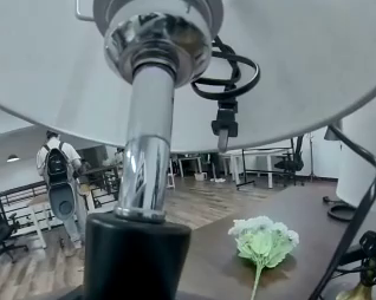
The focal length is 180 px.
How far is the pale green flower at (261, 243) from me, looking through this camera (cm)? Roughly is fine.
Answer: Somewhere near 40 cm.
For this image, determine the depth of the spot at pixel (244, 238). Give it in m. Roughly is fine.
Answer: About 0.45 m from the camera.
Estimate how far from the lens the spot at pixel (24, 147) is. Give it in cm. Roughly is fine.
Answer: About 353 cm.
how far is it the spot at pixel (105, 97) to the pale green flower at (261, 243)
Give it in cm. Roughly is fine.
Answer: Best guess: 44 cm.
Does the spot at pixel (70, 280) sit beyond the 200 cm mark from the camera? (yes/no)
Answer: No.
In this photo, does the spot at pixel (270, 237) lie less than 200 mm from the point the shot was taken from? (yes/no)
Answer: No.
